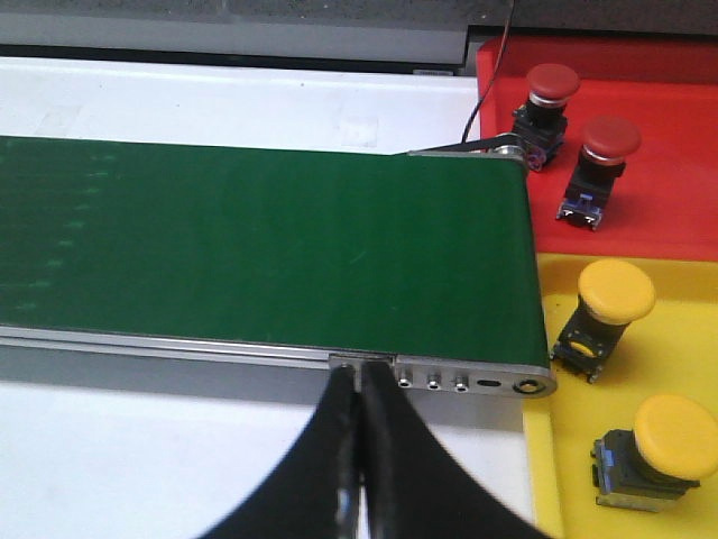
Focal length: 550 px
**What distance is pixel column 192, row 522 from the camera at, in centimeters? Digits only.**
30.0

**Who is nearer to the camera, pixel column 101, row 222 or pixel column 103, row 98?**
pixel column 101, row 222

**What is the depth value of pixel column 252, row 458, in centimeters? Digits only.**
32.1

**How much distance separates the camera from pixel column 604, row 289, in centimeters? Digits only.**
28.9

